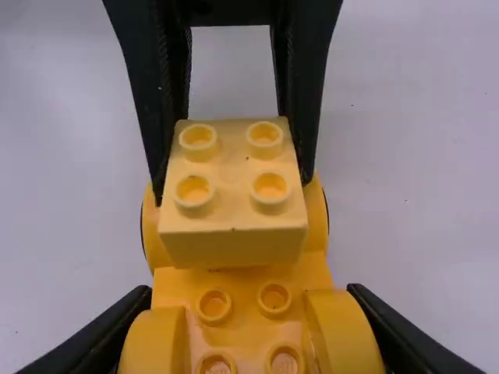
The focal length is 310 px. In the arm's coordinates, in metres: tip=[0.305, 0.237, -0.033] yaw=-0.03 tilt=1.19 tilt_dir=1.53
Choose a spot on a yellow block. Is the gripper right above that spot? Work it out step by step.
Yellow block: at (232, 210)
Going straight down, the gripper lands at: (252, 302)
Offset right in the image ≈ -0.005 m
Offset up in the image ≈ 0.007 m
Image right, in the arm's axes = (cos(yaw), sin(yaw)) = (cos(-0.03), sin(-0.03)) = (1.000, -0.030)
Image up, in the arm's axes = (-sin(yaw), cos(yaw)) = (0.030, 1.000)
Move = offset right × image right + offset up × image up = -0.005 × (1.000, -0.030) + 0.007 × (0.030, 1.000) = (-0.005, 0.007) m
New position = tip + move = (0.305, 0.237) + (-0.005, 0.007) = (0.300, 0.244) m
Distance to move = √((-0.005)² + 0.007²) = 0.009 m
Lined up (within 0.02 m)? 0.009 < 0.02, so yes
